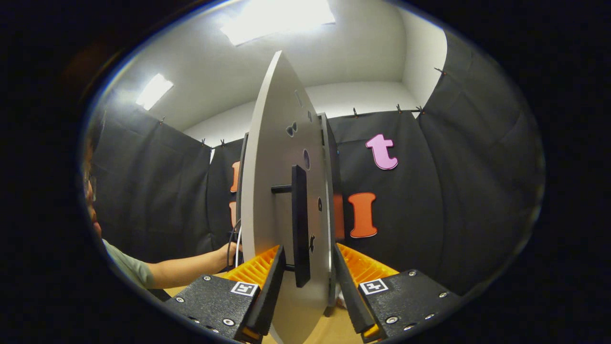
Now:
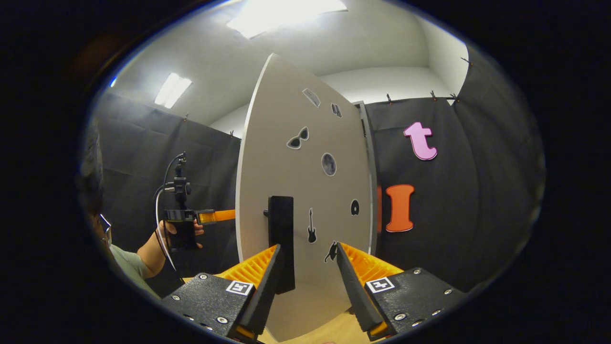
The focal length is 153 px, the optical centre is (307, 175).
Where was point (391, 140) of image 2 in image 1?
[353, 152]
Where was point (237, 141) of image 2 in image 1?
[208, 149]
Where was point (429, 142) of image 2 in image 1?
[391, 152]
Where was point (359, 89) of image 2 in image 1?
[328, 103]
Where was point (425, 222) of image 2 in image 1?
[388, 228]
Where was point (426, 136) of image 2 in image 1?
[388, 147]
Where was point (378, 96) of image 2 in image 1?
[344, 110]
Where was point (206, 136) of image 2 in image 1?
[178, 142]
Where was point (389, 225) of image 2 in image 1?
[353, 231]
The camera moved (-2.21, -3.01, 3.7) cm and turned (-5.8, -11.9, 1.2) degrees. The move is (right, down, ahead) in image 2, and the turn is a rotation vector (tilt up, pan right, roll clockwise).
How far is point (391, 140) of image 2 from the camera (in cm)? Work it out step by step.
In image 1: (353, 152)
Lens distortion: too large to triangulate
Estimated depth ≈ 69.6 cm
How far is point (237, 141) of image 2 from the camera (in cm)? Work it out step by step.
In image 1: (208, 149)
Lens distortion: too large to triangulate
Estimated depth ≈ 136.6 cm
